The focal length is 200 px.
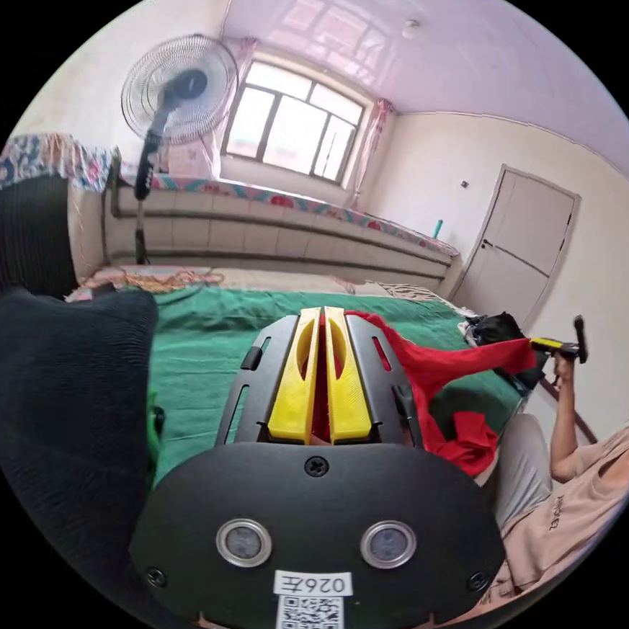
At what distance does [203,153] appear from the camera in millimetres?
1746

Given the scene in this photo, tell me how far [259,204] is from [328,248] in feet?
2.62

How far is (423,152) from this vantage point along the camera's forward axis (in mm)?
3071

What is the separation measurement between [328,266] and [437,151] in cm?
369.7

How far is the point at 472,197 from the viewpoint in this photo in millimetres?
2490

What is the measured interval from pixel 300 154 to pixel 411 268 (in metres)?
3.22

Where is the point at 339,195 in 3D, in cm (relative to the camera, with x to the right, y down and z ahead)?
(56.1, -272.3, 416.5)

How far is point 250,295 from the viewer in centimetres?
85.5

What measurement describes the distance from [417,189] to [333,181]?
1.86 meters

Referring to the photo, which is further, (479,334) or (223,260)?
(223,260)

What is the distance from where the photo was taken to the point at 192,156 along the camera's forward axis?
1.70m

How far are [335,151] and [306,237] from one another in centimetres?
350.2

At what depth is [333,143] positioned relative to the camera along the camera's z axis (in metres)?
3.50

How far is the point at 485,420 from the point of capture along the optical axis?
1.754 ft

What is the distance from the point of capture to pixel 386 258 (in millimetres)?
2319

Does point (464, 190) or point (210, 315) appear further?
point (464, 190)

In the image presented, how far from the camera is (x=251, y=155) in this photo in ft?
10.05

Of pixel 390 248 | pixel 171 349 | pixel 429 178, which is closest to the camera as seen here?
pixel 171 349

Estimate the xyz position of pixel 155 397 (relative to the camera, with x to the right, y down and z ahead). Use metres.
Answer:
(-0.390, 0.201, 0.382)

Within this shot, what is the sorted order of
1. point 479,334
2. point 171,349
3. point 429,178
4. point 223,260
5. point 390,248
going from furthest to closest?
point 429,178, point 390,248, point 223,260, point 479,334, point 171,349

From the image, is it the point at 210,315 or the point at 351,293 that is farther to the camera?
the point at 351,293

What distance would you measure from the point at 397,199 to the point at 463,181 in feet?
4.95

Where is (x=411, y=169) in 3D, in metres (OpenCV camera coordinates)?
(2.049, -3.114, 3.392)
